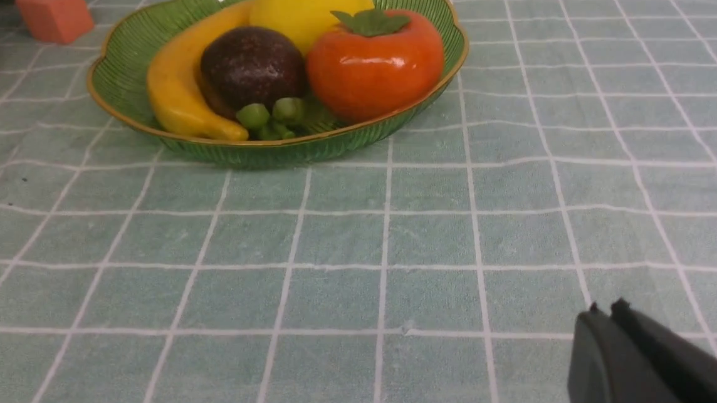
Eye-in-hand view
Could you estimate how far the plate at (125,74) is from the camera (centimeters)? 40.5 cm
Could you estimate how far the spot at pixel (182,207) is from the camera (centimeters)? 32.8 cm
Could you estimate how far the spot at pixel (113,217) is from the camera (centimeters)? 32.6 cm
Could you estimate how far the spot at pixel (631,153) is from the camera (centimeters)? 33.4 cm
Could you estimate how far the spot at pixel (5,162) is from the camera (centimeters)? 37.2 cm
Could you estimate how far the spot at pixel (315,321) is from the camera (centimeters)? 26.2 cm
